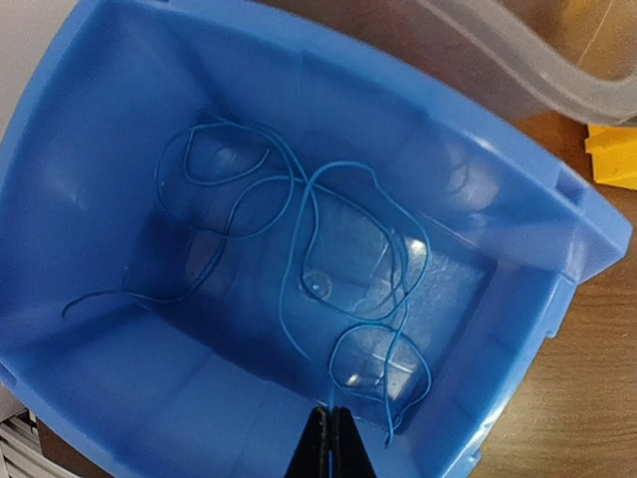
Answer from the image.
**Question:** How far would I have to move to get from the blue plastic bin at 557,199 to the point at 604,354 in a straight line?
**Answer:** 21.6 cm

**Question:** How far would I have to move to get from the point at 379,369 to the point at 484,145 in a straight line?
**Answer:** 14.9 cm

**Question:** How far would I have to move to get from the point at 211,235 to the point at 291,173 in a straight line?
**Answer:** 5.8 cm

